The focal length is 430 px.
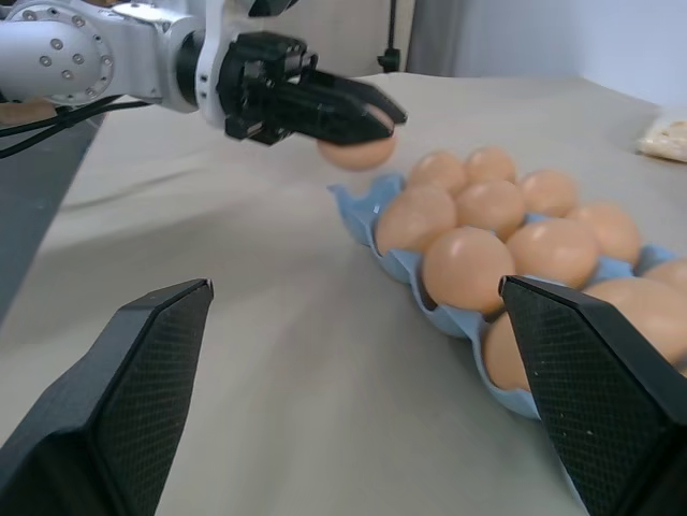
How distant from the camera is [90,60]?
0.793 ft

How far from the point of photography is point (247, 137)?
0.874 feet

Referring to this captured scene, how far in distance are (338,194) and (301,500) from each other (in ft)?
0.610

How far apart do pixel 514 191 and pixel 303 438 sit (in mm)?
191

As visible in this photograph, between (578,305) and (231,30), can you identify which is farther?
(231,30)

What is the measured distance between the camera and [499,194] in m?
0.259

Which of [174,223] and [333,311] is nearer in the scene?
[333,311]

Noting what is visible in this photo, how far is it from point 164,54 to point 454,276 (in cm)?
21.3

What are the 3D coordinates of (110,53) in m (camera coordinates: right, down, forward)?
(-0.133, -0.119, 0.246)

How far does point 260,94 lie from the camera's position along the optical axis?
0.242 meters

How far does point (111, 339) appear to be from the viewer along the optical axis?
0.069 m

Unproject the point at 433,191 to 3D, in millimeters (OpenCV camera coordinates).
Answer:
(57, -38, 251)

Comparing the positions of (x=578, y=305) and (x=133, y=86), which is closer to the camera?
(x=578, y=305)

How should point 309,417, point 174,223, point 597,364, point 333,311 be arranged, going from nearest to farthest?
point 597,364
point 309,417
point 333,311
point 174,223

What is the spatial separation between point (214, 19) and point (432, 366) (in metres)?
0.220

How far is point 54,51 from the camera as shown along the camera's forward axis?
232mm

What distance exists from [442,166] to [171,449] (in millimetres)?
265

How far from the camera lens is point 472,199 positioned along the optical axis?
10.35 inches

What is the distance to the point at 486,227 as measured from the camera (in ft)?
0.845

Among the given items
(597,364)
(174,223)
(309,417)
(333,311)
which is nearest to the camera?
(597,364)

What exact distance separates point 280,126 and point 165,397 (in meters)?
0.207

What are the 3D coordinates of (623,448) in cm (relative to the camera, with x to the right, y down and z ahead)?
(4.2, 2.8, 6.2)

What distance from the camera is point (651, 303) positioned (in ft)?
0.598
